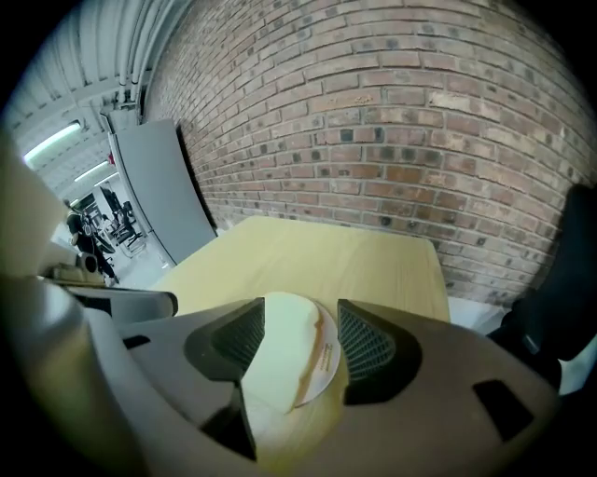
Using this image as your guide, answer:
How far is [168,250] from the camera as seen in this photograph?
1.03 m

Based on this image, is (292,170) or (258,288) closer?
(258,288)

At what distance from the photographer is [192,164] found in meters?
1.10

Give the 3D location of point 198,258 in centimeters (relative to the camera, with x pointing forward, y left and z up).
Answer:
(38.2, 31.7, -7.3)

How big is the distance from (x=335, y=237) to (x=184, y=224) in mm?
1449

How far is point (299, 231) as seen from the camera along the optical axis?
41.6 centimetres

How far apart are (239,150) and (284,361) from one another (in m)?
0.92

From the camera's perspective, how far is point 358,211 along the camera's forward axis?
21.56 inches

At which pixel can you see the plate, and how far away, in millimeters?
(326, 361), 134 millimeters

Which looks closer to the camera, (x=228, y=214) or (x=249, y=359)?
(x=249, y=359)

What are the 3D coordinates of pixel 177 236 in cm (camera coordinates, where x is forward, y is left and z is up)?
(109.9, 116.6, -1.1)

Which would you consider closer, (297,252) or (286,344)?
(286,344)

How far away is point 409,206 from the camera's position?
1.390 ft

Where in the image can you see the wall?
(421, 140)

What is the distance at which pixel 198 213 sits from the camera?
1.25m

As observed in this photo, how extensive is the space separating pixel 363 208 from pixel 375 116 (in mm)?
328

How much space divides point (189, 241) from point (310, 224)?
54.19 inches

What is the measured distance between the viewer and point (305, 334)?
0.17 m

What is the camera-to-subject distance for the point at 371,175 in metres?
0.45
